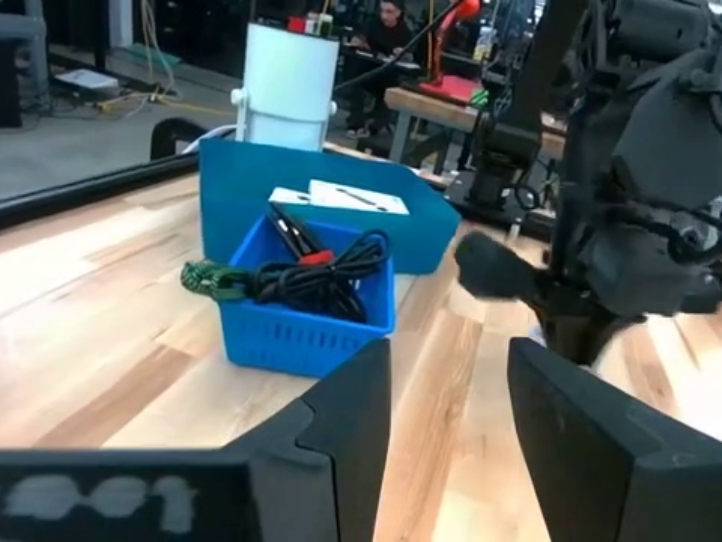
What's the lateral misalignment of the small blue basket seen at x=282, y=339 relative to the jaws?
Approximately 9.2 cm to the left.
How far forward, along the gripper's axis, is the small blue basket seen at x=282, y=339 from the tips of the jaws?
That'd be 17.9 cm.
